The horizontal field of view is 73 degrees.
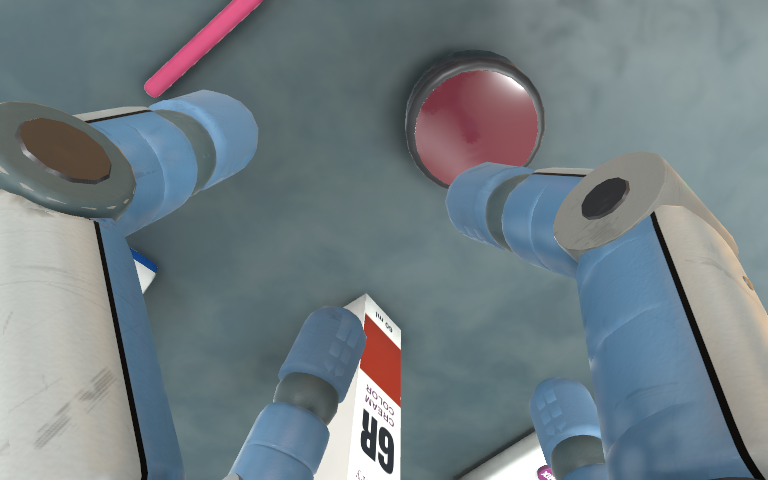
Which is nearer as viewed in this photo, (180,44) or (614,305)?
(614,305)

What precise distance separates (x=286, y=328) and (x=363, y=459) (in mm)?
153

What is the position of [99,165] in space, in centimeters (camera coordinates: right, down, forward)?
(-4.1, -1.1, 7.6)

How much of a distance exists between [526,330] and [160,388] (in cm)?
35.9

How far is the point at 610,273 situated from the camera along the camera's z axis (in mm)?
73

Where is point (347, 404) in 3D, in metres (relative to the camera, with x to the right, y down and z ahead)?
(-0.020, 0.092, 0.291)

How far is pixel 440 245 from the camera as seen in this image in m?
0.358

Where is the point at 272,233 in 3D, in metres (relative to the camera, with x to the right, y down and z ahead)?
(-0.076, -0.004, 0.357)

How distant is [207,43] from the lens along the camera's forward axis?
0.947ft

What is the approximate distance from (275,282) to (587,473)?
270mm

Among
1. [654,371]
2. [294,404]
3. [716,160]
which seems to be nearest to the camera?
[654,371]

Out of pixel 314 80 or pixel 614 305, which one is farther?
pixel 314 80

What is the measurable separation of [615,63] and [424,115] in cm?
11.6

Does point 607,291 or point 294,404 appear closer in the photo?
point 607,291

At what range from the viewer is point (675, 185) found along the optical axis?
0.258 feet

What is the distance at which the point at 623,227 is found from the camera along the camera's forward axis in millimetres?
78

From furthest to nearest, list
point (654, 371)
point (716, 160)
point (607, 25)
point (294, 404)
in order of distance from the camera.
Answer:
point (716, 160) > point (607, 25) > point (294, 404) > point (654, 371)

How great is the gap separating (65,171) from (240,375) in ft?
1.241

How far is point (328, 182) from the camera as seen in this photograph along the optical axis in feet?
1.108

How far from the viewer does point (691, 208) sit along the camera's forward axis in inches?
3.13

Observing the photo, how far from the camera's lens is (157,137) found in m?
0.094

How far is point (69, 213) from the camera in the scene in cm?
6.9

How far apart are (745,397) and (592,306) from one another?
0.024 metres
